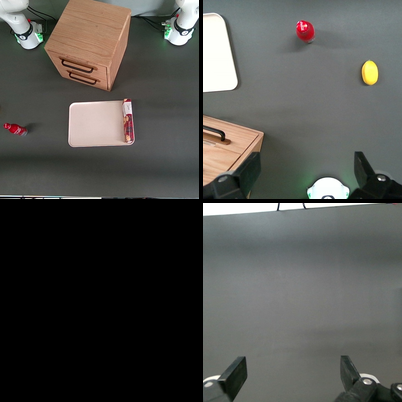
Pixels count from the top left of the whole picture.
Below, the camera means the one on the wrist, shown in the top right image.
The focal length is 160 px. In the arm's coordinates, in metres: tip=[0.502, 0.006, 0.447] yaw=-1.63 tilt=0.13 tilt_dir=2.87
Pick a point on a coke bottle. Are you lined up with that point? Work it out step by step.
Coke bottle: pixel (305, 31)
Going straight down, the gripper lands at: (316, 83)
Offset right in the image ≈ -0.025 m
Offset up in the image ≈ 0.164 m
Image right, in the arm's axes = (cos(yaw), sin(yaw)) = (cos(-1.63), sin(-1.63)) = (-0.059, -0.998)
Image up, in the arm's axes = (-sin(yaw), cos(yaw)) = (0.998, -0.059)
Move = offset right · image right + offset up · image up = -0.025 · (-0.059, -0.998) + 0.164 · (0.998, -0.059) = (0.165, 0.015) m
New position = tip + move = (0.502, 0.006) + (0.165, 0.015) = (0.667, 0.021) m
Length of the move = √(0.165² + 0.015²) = 0.166 m
Lined up (within 0.02 m)? 0.166 ≥ 0.02, so no
